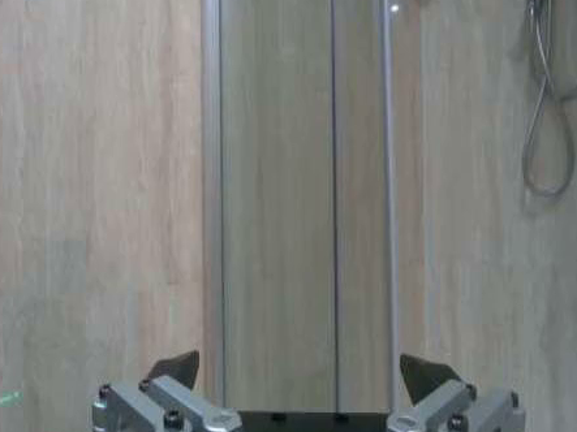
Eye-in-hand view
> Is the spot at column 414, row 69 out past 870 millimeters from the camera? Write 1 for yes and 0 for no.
1
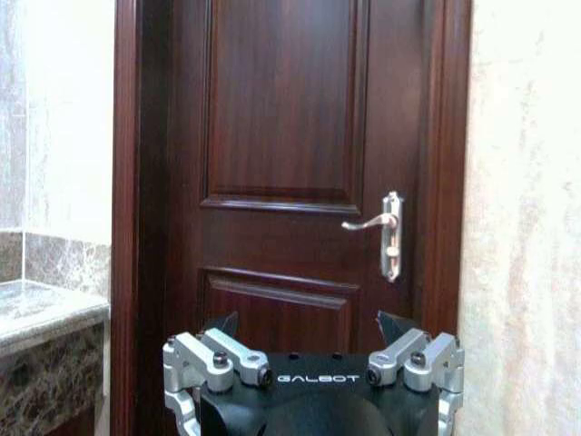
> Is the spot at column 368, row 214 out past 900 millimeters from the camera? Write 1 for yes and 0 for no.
0
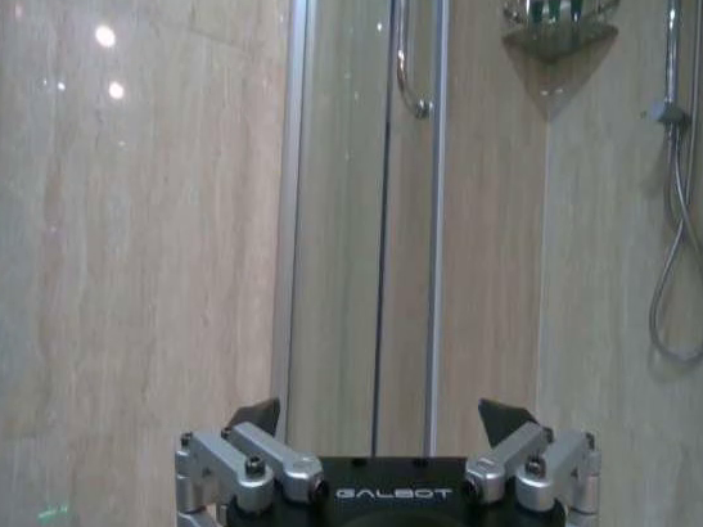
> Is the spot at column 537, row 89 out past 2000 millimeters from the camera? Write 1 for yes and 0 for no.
0
